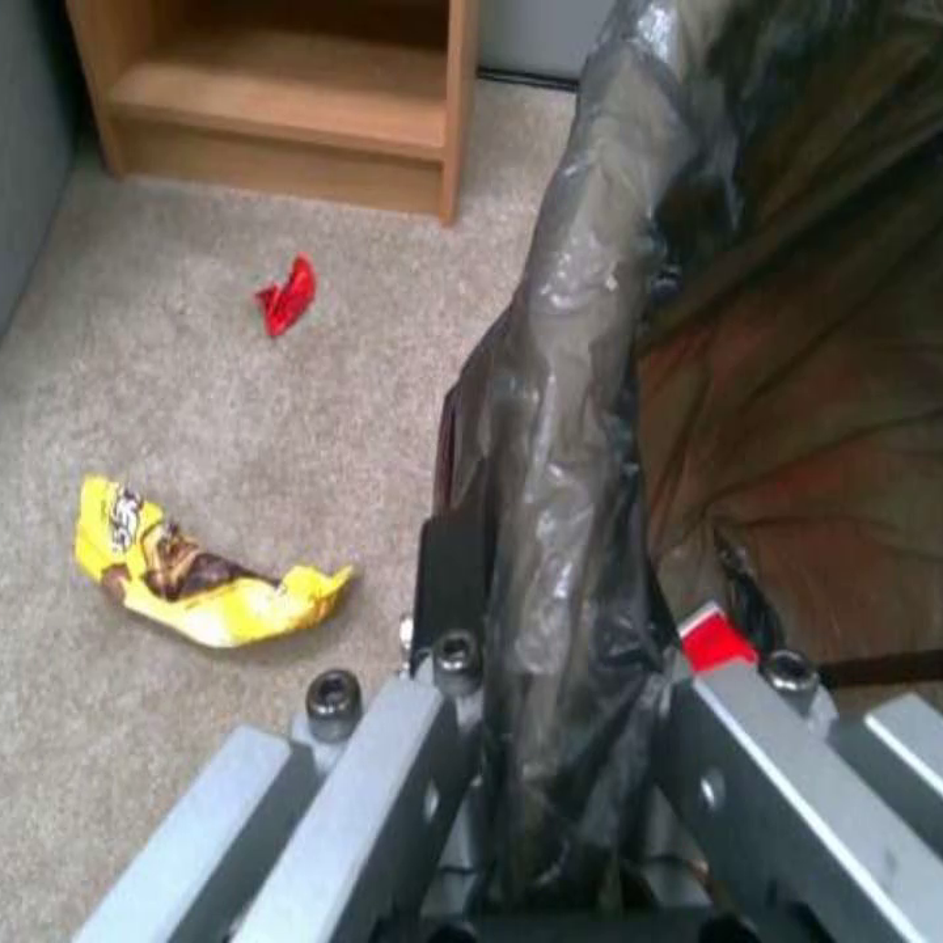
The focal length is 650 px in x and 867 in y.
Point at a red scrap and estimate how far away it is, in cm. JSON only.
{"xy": [287, 295], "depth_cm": 63.7}
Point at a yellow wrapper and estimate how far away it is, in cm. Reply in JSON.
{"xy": [187, 570], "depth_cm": 42.4}
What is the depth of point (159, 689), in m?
0.41
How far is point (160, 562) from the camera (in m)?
0.42
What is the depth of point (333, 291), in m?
0.66
